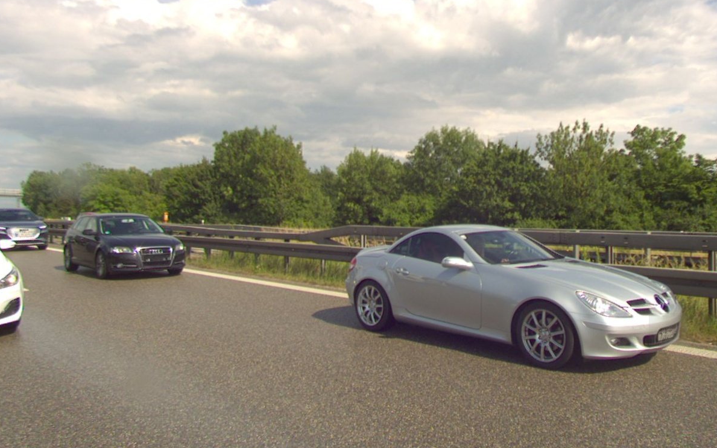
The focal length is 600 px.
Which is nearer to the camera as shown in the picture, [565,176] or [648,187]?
[648,187]

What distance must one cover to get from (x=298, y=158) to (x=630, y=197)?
37783 mm

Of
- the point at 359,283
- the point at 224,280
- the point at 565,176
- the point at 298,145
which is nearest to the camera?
the point at 359,283

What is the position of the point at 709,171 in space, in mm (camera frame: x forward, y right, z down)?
(32583, 19818, -2869)

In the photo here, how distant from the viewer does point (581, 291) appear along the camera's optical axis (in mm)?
5652

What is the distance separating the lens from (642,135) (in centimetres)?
4562

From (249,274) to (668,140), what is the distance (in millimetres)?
41691

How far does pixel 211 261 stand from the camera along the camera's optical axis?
52.5 ft

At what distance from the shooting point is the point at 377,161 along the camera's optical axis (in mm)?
50921

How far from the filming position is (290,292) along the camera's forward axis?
11148 millimetres

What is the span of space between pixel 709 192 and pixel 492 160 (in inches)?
524

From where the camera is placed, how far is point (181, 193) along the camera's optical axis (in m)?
71.3

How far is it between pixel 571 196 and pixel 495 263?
38.0 m

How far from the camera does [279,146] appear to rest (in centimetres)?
6453

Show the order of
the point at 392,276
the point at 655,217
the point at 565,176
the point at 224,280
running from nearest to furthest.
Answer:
the point at 392,276 < the point at 224,280 < the point at 655,217 < the point at 565,176

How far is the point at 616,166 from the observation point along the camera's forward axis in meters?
43.3

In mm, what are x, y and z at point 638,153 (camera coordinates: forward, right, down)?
(44355, 21383, -5210)

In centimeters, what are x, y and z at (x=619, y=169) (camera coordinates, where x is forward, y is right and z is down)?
(3886, 1740, -351)

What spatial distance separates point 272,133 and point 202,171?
12.1 meters

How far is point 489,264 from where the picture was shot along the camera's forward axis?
6.33 meters

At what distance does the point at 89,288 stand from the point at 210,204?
198 feet

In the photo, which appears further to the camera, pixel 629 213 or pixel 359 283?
pixel 629 213

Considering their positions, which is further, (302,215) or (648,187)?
(302,215)
